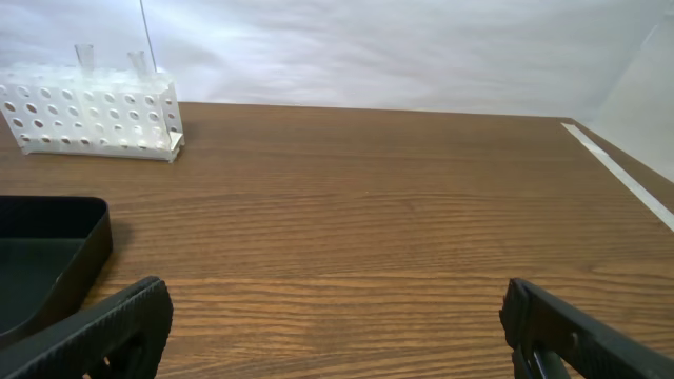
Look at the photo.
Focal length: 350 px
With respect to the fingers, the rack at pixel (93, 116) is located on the left.
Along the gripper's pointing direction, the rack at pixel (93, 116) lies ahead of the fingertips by 29.0 cm.
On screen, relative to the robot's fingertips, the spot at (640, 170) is higher.
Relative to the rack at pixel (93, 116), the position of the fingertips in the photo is lower.
